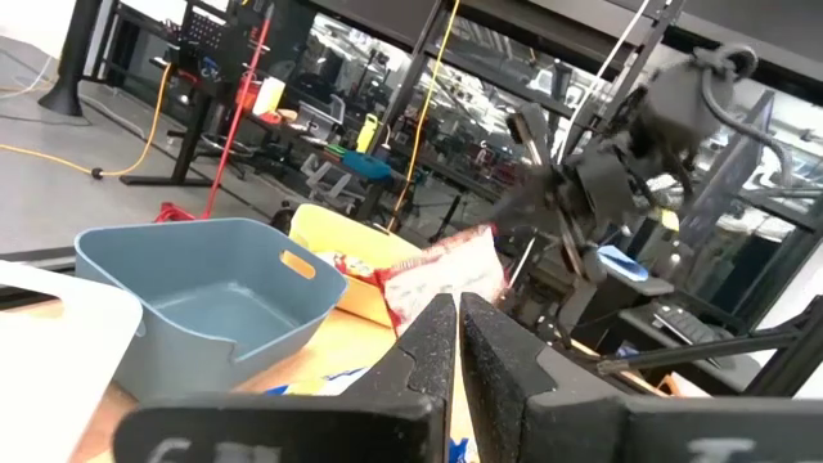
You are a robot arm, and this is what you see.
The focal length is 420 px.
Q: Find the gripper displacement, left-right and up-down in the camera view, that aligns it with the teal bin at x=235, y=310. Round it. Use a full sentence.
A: The alignment correction needed for the teal bin at x=235, y=310 in the gripper's own frame is 8 inches left and 7 inches down.
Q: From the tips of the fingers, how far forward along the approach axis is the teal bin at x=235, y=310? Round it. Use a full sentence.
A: The forward distance from the fingertips along the approach axis to the teal bin at x=235, y=310 is 12 inches.
